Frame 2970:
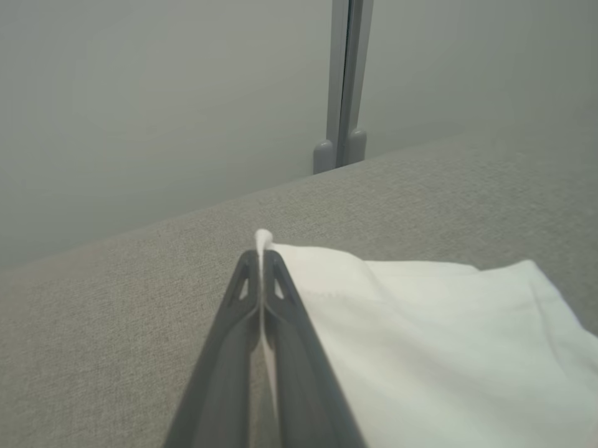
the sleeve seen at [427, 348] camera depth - 6 inches
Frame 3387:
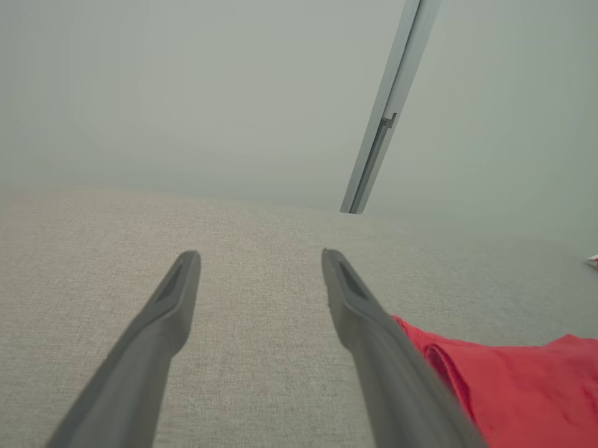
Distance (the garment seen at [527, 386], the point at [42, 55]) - 33 inches
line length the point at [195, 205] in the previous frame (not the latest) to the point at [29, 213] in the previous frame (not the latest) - 10 inches
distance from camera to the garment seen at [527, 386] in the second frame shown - 8 inches
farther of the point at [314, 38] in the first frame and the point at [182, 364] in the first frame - the point at [314, 38] in the first frame
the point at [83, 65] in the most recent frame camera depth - 21 inches
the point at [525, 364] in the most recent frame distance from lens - 9 inches
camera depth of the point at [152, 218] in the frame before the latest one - 19 inches
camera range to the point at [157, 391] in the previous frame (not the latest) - 5 inches
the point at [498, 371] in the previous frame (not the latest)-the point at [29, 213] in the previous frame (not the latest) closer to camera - the point at [498, 371] in the previous frame (not the latest)
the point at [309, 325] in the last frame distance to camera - 10 inches
